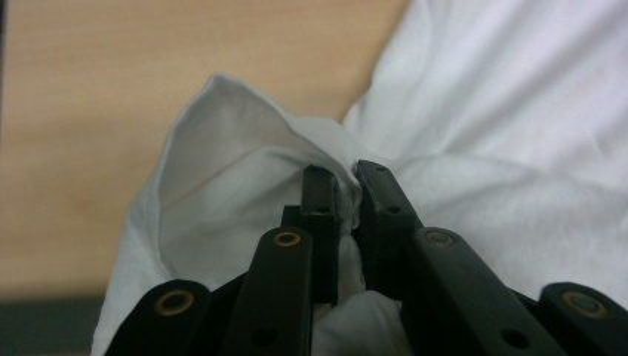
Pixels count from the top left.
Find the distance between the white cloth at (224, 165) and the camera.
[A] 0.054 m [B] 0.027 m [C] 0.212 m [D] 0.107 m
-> D
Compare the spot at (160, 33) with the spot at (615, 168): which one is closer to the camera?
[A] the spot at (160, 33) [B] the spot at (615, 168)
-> B
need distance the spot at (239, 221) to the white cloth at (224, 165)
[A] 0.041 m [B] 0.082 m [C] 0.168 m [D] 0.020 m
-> D
